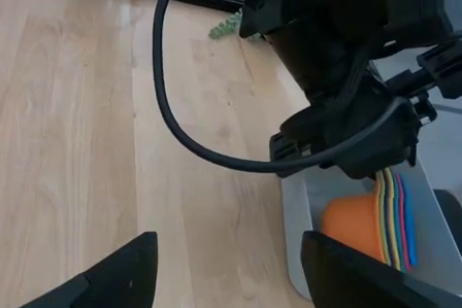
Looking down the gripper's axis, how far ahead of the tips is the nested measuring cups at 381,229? Estimated 179 millimeters.
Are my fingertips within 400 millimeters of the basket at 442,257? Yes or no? Yes
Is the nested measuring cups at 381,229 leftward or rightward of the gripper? Right.
